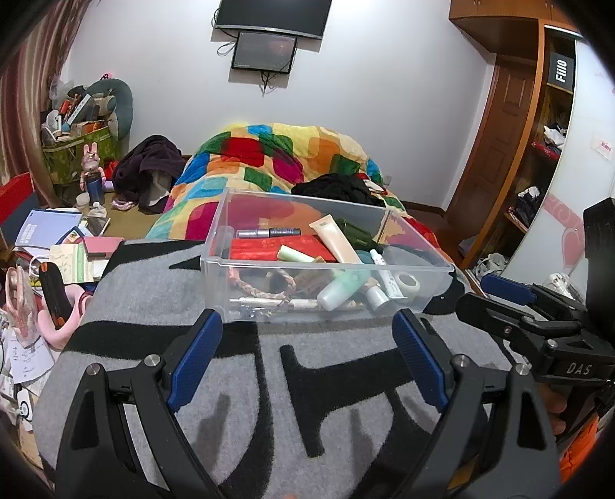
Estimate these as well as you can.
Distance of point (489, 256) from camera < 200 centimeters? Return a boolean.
True
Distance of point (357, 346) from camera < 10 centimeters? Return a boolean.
False
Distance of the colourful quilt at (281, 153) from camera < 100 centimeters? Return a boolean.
True
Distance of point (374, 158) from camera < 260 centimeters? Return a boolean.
True
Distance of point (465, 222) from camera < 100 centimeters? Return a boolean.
False
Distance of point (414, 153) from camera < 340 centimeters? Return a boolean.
True
